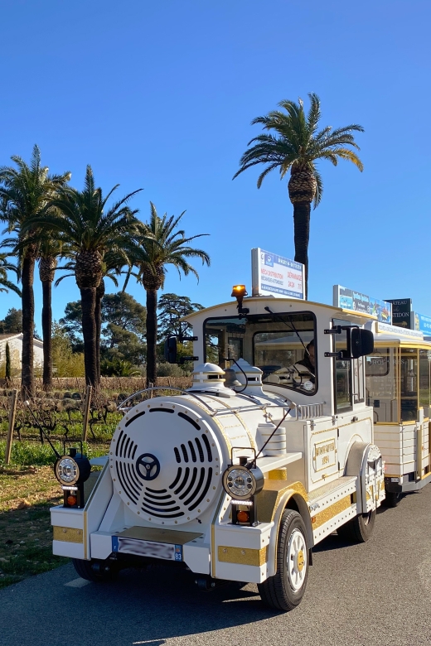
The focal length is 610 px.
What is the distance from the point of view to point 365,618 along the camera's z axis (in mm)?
4484

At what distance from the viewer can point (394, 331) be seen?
1022 centimetres

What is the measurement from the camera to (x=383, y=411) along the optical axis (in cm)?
870

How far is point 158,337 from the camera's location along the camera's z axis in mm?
49562

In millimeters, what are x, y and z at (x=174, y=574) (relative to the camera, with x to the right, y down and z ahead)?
(-373, 2284, 5562)

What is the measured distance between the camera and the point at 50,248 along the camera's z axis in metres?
27.0

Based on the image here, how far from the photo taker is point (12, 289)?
3488 centimetres

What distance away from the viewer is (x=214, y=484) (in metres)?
4.45

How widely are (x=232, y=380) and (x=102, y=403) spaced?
1461cm

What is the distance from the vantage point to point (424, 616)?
14.9 ft

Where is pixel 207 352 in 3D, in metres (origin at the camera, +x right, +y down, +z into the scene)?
(-0.09, 0.32, 6.69)

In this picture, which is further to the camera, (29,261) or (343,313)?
(29,261)

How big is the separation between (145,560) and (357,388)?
3.50 metres

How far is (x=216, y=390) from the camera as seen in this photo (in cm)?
535

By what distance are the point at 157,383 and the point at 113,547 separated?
74.7 feet

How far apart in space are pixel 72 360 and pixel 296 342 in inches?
1612

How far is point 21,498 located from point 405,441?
534 cm

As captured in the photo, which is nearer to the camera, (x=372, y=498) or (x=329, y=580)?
(x=329, y=580)

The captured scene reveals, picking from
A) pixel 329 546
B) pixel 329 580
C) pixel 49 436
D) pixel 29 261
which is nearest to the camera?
pixel 329 580

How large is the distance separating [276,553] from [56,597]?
1938 mm

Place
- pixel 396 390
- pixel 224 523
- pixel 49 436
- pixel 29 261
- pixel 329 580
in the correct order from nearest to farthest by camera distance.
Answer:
pixel 224 523, pixel 329 580, pixel 396 390, pixel 49 436, pixel 29 261

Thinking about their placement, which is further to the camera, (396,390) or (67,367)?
(67,367)

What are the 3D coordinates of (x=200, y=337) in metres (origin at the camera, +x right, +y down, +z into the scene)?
(-0.16, 0.16, 6.72)
